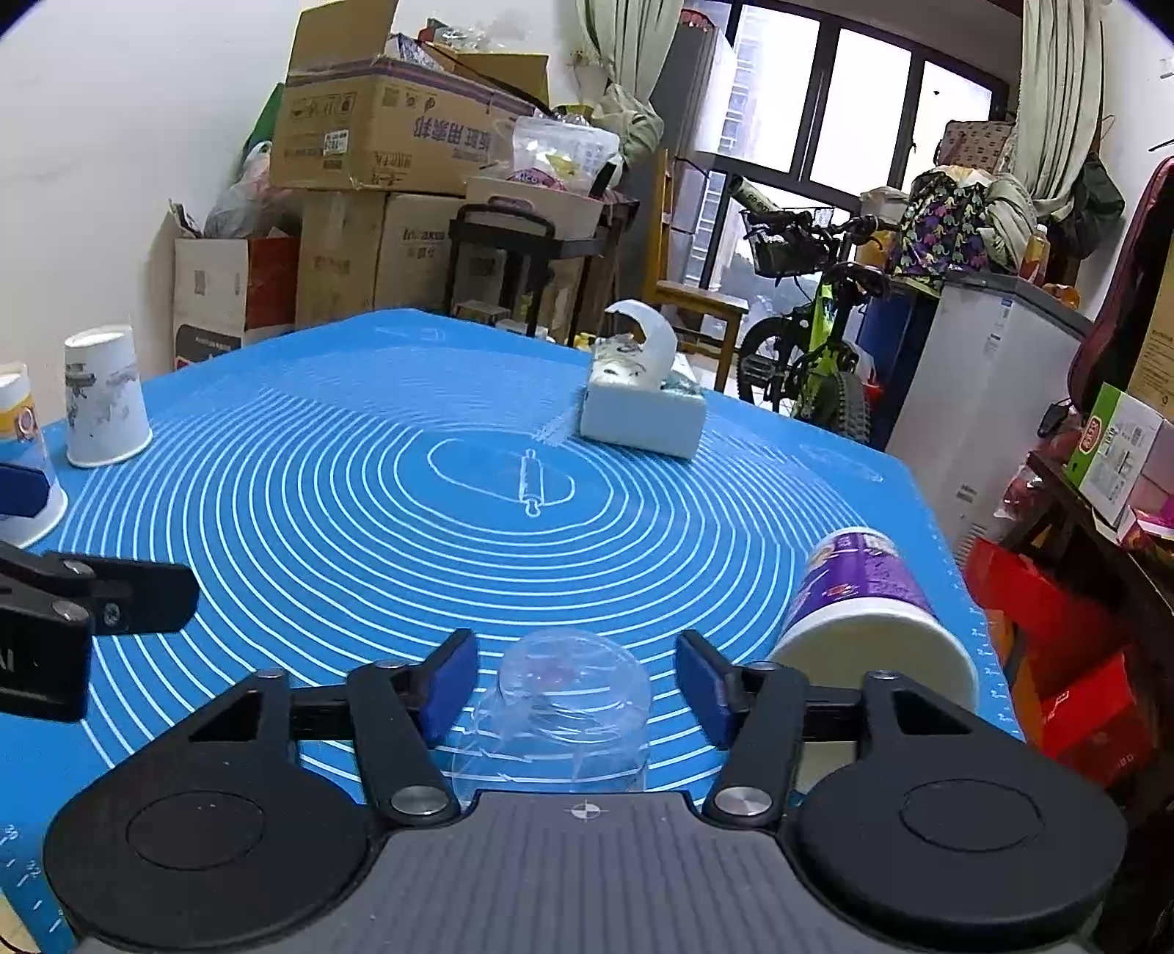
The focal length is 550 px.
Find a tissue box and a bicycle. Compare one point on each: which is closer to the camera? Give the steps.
Tissue box: pixel (662, 419), depth ≈ 39.6 cm
Bicycle: pixel (789, 246), depth ≈ 127.1 cm
Compare the depths: 39.6 < 127.1
Closer: tissue box
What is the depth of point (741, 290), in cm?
284.1
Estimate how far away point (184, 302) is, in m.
0.953
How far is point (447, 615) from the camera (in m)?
0.223
